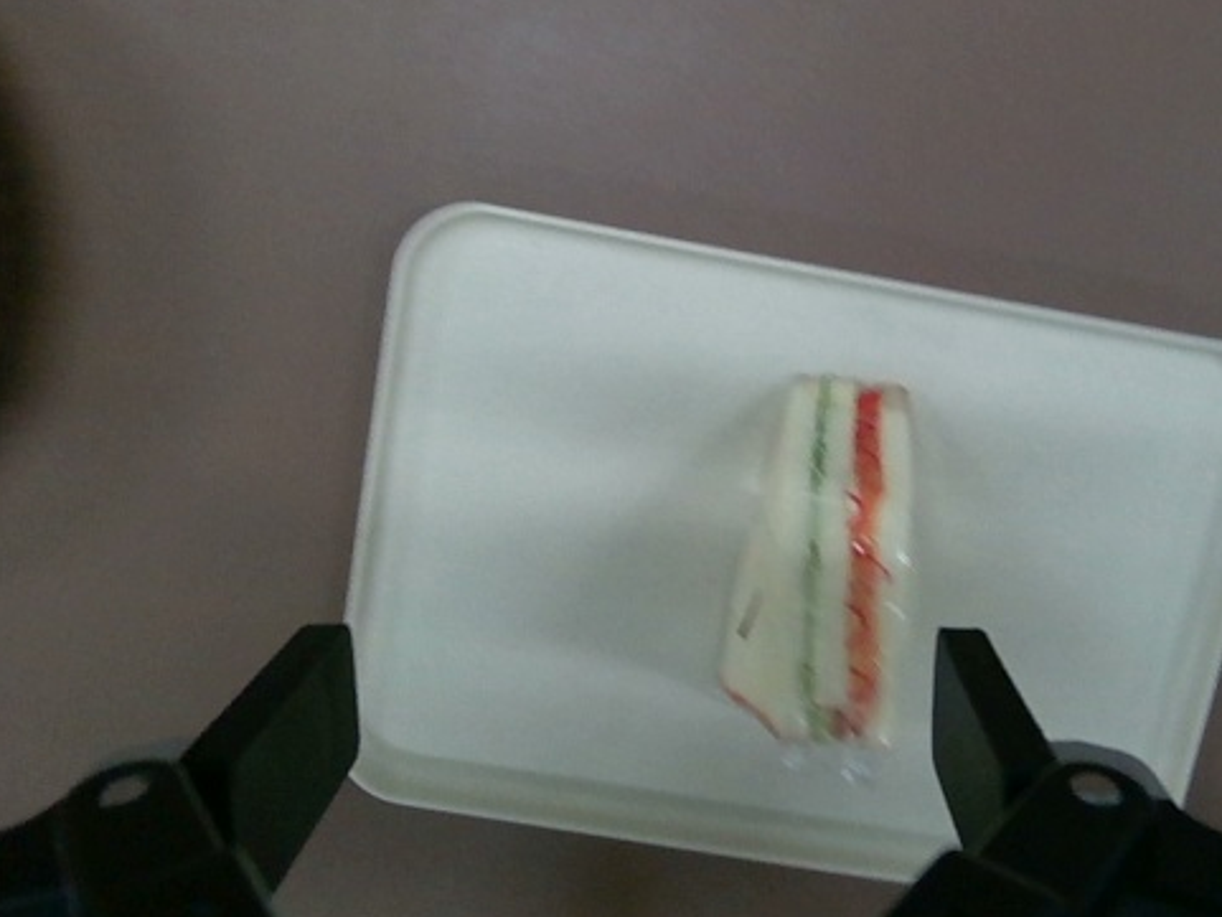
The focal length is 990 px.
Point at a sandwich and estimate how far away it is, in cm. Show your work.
Location: (834, 565)
Endpoints: (797, 743), (856, 382)
Size in the image = √((856 − 797)² + (743 − 382)²) = 366 px
Actual size ≈ 14.5 cm
Depth = focal length × actual size ÷ size in the image = 990 × 14.5 ÷ 366 = 39.2 cm
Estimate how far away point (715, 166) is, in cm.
40.6
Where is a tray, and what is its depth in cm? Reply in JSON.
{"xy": [544, 468], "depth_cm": 42.0}
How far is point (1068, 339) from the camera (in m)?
0.417
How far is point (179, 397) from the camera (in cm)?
41.4
